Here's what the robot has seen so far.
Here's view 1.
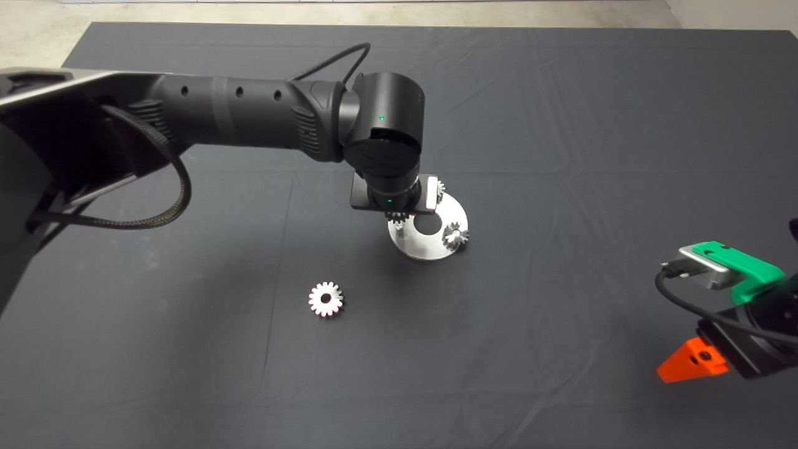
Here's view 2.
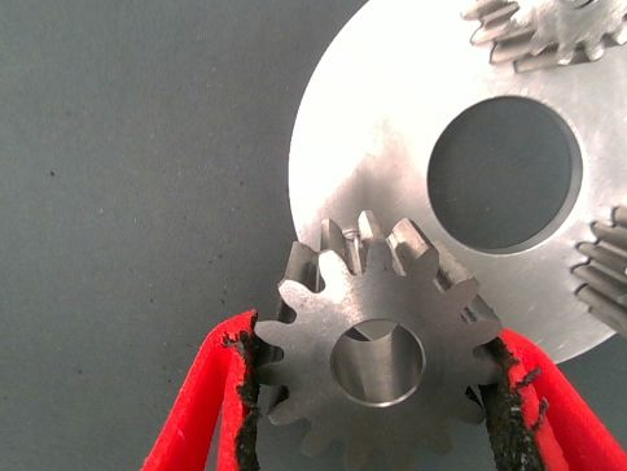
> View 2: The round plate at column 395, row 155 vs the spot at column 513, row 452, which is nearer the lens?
the spot at column 513, row 452
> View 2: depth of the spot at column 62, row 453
0.189 m
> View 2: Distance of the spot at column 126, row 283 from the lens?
0.174 m
